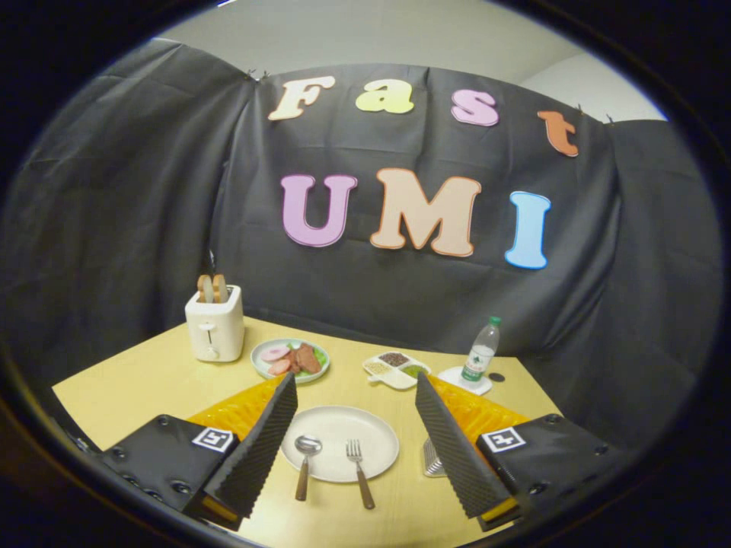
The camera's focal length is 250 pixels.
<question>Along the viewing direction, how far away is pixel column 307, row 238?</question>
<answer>From the lens, pixel column 307, row 238 is about 83.5 cm away.</answer>
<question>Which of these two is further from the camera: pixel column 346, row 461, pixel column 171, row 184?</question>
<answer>Between pixel column 346, row 461 and pixel column 171, row 184, the greater distance from the camera belongs to pixel column 171, row 184.</answer>
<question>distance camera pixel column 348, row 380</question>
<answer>The picture puts pixel column 348, row 380 at a depth of 53.3 cm.</answer>
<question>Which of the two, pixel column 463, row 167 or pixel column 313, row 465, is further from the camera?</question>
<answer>Depth comparison of pixel column 463, row 167 and pixel column 313, row 465: the farther is pixel column 463, row 167.</answer>
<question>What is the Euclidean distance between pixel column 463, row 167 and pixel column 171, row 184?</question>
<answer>The direct distance between pixel column 463, row 167 and pixel column 171, row 184 works out to 104.3 cm.</answer>
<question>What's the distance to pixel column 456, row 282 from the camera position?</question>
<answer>Pixel column 456, row 282 lies at roughly 75.0 cm from the camera.</answer>
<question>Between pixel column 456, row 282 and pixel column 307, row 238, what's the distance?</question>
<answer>As the crow flies, pixel column 456, row 282 to pixel column 307, row 238 is 52.2 cm.</answer>
